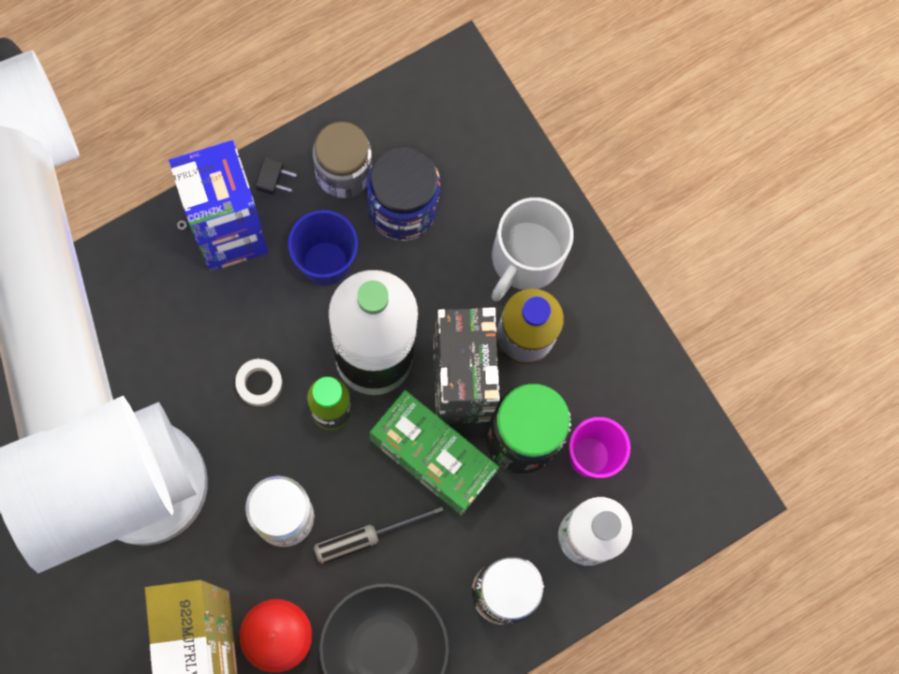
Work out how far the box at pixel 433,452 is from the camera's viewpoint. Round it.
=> 1.7 m.
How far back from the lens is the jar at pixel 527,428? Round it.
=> 1.6 m.
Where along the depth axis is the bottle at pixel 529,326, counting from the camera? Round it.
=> 1.7 m.
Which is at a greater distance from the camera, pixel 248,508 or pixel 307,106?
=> Pixel 307,106.
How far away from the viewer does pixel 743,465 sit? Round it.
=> 1.8 m.
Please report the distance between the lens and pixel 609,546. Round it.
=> 1.6 m.
